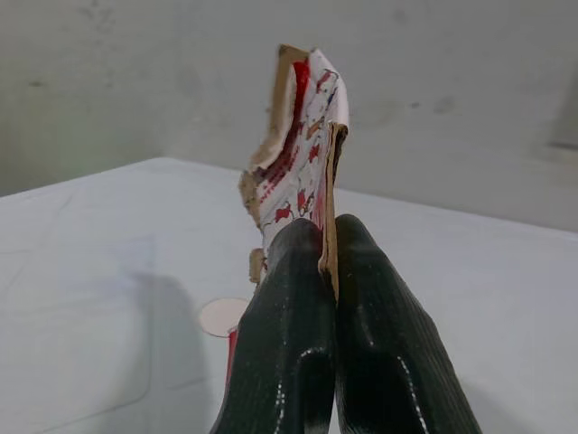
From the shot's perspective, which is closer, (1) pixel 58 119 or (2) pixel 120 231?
(2) pixel 120 231

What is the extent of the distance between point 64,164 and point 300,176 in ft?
3.20

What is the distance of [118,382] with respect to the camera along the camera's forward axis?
21.5 cm

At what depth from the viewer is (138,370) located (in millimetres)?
225

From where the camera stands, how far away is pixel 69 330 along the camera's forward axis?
0.848 ft

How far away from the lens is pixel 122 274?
33.6cm

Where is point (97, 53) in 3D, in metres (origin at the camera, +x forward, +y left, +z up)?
(0.843, 0.433, 0.367)

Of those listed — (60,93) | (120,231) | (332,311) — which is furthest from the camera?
(60,93)

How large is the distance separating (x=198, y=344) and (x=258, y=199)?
0.12 m

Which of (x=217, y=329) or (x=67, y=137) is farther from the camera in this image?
(x=67, y=137)

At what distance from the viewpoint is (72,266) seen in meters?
0.34

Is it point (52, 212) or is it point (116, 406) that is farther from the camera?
point (52, 212)

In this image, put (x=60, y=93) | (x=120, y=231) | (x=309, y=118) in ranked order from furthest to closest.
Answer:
(x=60, y=93)
(x=120, y=231)
(x=309, y=118)

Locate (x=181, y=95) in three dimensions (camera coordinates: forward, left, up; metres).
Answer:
(0.831, 0.236, 0.267)

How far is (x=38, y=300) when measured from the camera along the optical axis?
29.0 cm

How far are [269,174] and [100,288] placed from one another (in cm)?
20.6

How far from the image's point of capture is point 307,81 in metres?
0.16

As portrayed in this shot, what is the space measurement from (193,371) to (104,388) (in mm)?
50

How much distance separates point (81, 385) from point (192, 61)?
0.75 meters

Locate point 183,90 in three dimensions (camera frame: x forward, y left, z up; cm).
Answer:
(82.9, 23.2, 27.6)

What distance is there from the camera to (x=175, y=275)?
34.1 centimetres

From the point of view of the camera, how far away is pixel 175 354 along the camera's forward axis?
23.9 cm

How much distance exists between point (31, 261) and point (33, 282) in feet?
0.14
